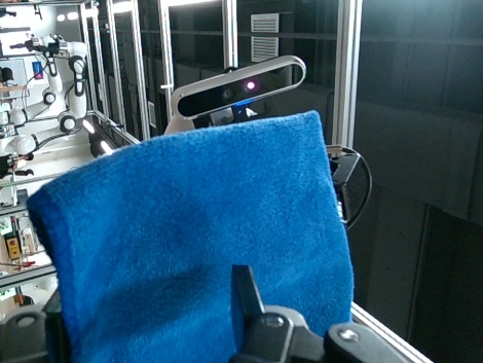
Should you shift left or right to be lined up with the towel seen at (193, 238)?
right
